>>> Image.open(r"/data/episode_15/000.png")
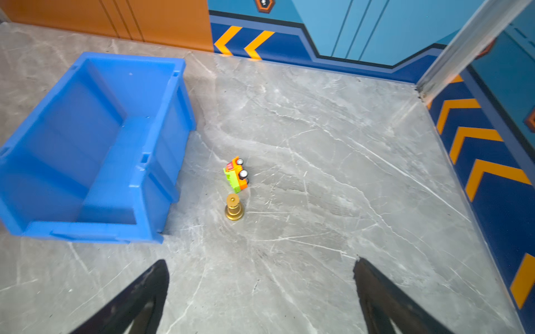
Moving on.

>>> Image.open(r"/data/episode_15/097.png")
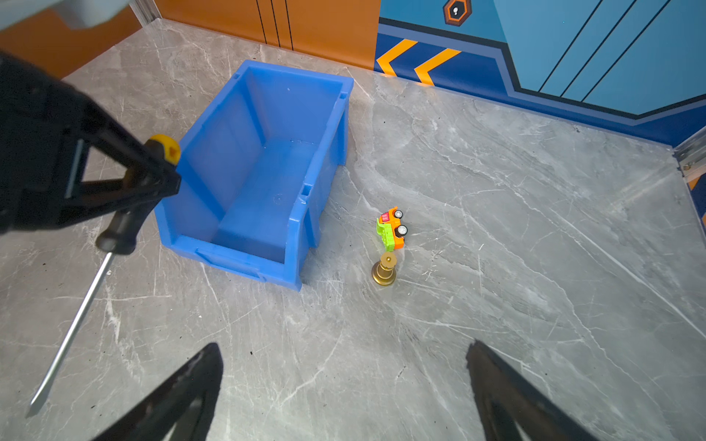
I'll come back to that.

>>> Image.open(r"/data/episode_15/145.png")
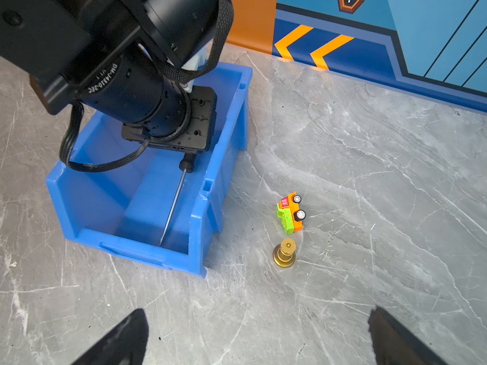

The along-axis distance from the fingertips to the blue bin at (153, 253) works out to 12.3 centimeters.
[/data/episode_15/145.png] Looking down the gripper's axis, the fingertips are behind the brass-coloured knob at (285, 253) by 13.8 centimeters.
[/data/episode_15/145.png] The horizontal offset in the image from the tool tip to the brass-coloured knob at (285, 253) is 3.2 centimeters right.
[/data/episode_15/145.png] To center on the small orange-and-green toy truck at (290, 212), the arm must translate right.
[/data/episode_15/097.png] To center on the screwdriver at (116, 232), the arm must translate left.
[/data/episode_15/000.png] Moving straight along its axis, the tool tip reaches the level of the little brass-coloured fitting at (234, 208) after 14.1 centimeters.
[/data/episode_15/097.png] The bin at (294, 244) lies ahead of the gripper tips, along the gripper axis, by 12.8 centimeters.
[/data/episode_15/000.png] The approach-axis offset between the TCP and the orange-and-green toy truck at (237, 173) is 19.6 centimeters.
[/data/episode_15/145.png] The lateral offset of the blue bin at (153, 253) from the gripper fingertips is 10.9 centimeters left.
